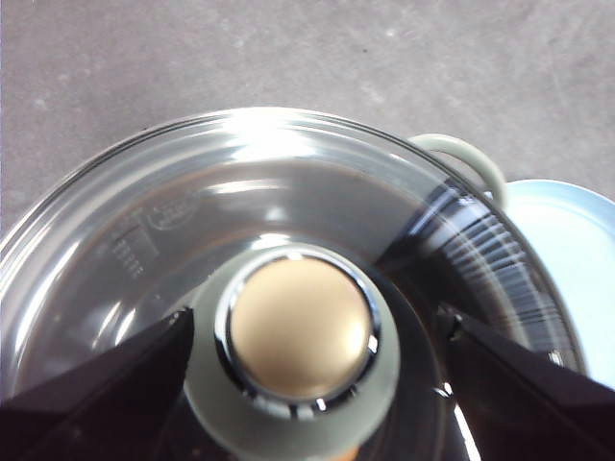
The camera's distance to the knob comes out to 11.7 cm.
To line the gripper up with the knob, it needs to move 0.6 cm to the left.
